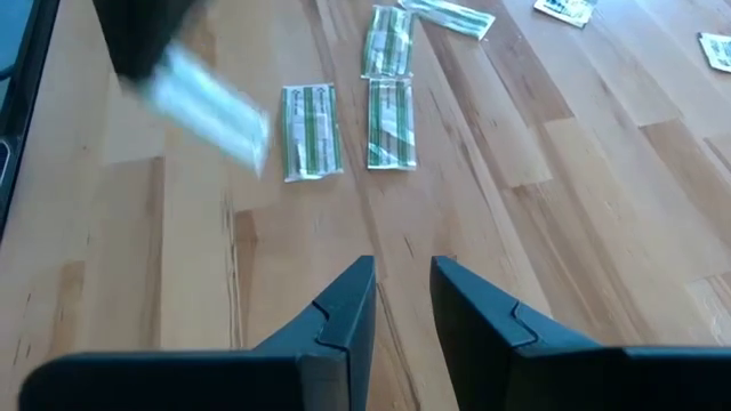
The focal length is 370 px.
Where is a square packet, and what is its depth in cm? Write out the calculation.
Position in the image: (311, 131)
Edge pixels: (283, 134), (338, 130)
Span in the image = sqrt((338 - 283)**2 + (134 - 130)**2) = 55 px
Actual span ~ 4.0 cm
Distance = focal length * actual span / span in the image = 370 * 4.0 / 55 = 26.9 cm
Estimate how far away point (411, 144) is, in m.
0.27
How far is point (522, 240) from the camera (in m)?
0.24
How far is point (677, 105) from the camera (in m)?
0.30
